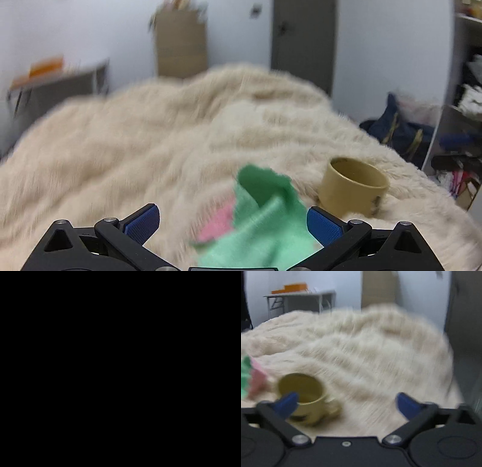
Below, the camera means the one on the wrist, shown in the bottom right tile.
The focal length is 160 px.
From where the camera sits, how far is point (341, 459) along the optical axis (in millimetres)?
49

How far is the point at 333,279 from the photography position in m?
1.97

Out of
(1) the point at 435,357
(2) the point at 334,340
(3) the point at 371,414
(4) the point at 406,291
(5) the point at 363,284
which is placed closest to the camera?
(3) the point at 371,414

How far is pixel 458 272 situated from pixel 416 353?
1845 millimetres

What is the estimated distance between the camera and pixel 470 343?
5.951 feet

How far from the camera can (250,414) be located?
72 millimetres

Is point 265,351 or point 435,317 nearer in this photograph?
point 265,351

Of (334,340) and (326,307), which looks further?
(326,307)

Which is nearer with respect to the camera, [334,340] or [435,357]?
[334,340]

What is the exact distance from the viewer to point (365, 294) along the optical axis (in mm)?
1616

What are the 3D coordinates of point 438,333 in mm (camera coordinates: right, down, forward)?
(391, -169, 719)

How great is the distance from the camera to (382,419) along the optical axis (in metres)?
0.27

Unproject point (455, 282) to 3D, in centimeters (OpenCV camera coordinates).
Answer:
(123.2, -104.6, 153.1)

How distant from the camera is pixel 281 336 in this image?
75.7 centimetres

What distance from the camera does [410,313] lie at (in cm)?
194.0

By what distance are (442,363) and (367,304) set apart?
131.1cm

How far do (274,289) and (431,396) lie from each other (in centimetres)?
289.6

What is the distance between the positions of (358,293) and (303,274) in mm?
941

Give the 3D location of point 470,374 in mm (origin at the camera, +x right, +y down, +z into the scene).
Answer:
(1536, 102, 1855)

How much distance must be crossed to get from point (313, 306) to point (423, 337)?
189.8 cm

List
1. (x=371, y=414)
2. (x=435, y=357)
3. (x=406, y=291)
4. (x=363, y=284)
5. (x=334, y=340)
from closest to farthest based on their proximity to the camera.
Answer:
1. (x=371, y=414)
2. (x=334, y=340)
3. (x=435, y=357)
4. (x=363, y=284)
5. (x=406, y=291)

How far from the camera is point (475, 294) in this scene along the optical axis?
1.50 meters

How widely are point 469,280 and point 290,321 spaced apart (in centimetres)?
214.6
